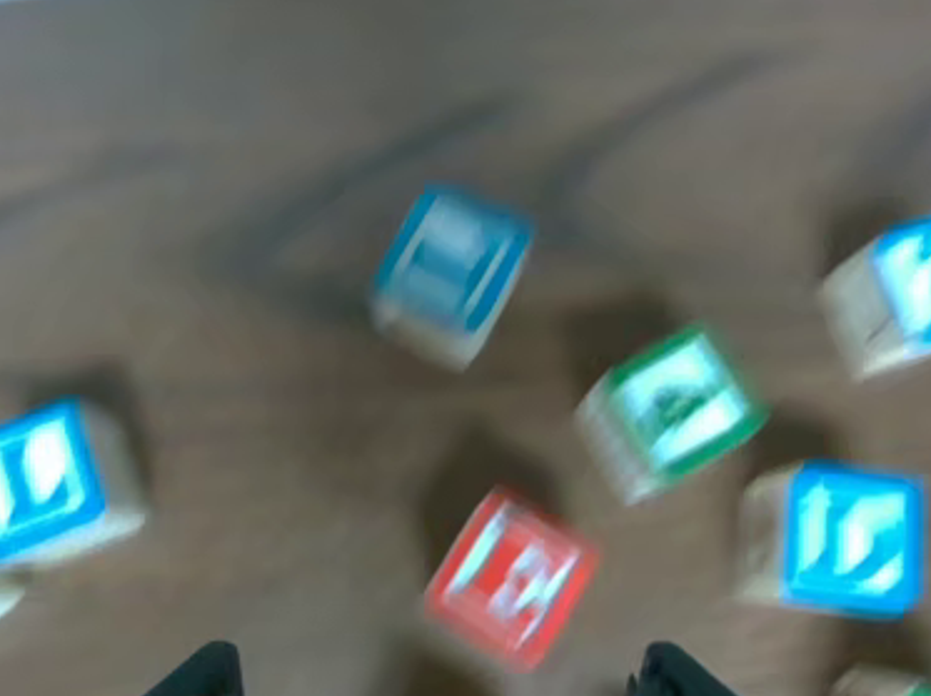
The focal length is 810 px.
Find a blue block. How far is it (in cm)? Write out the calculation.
Position in the image: (854, 507)
Edges: (850, 612), (859, 470)
Apparent span = sqrt((859 - 850)^2 + (612 - 470)^2) = 142 px
Physical span: about 3.4 cm
Distance from the camera = focal length * physical span / apparent span = 810 * 3.4 / 142 = 19.4 cm
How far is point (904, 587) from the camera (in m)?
0.19
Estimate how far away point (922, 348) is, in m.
0.20
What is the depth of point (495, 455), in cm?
22.4
